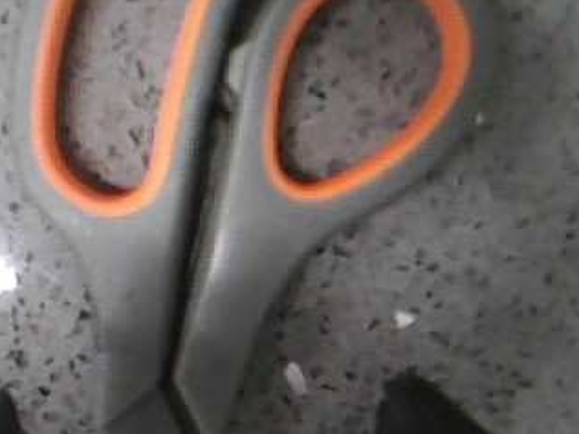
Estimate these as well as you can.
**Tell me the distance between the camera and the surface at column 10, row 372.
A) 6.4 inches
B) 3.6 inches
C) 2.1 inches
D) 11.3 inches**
A

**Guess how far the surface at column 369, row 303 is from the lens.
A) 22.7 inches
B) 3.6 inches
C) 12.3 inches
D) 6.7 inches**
D

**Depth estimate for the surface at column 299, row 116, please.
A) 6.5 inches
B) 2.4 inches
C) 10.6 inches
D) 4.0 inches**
A

